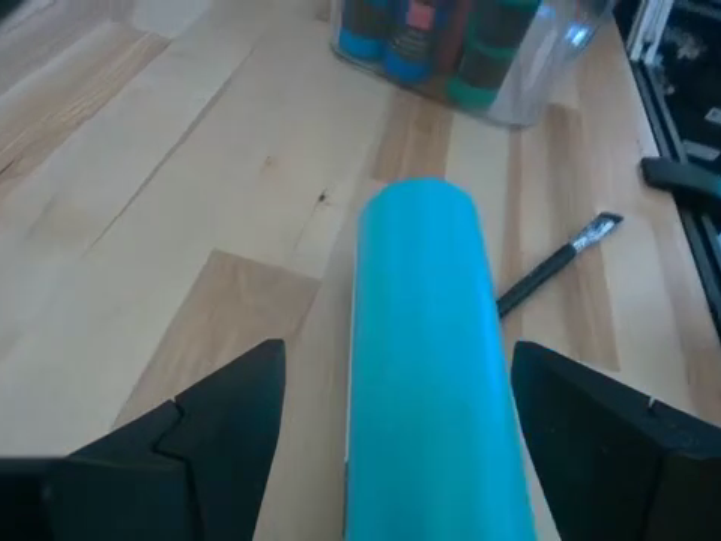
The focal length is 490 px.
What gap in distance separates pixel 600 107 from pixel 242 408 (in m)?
0.373

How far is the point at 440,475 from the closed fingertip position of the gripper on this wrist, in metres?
0.032

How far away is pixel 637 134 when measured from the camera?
34.4 centimetres

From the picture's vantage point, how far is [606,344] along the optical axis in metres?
0.215

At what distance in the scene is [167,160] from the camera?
23.0cm

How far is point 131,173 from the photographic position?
220 mm

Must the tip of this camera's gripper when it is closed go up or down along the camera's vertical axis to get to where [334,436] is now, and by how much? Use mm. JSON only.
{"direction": "down", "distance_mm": 36}

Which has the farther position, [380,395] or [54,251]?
[54,251]

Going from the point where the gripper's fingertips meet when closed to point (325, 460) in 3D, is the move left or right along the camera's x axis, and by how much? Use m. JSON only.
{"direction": "left", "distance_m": 0.020}

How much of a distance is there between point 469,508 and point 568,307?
0.138m

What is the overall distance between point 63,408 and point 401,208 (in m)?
0.129

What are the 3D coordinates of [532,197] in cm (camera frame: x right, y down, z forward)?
(9.6, -4.1, 27.2)

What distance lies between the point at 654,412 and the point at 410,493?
0.201ft

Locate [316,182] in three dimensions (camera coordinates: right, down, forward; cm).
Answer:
(-2.2, -4.4, 24.2)

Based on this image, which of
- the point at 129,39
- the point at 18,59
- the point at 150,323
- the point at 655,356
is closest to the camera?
the point at 150,323

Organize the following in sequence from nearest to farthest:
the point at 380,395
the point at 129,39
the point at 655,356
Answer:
the point at 380,395 < the point at 655,356 < the point at 129,39

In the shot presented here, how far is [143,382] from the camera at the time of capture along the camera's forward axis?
6.34 inches

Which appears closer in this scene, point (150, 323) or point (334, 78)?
point (150, 323)

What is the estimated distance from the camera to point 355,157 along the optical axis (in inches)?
10.29

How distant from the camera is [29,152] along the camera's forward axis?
0.214 m

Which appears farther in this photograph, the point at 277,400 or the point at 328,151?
the point at 328,151

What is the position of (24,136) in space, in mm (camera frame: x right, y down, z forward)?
(-155, -62, 221)

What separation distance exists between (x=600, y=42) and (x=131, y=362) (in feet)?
1.543

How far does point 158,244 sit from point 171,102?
0.328ft

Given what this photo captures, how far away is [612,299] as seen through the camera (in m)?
0.234

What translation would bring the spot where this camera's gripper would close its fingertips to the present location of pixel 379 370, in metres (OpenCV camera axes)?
(-0.003, 0.008, 0.028)

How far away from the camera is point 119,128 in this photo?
237mm
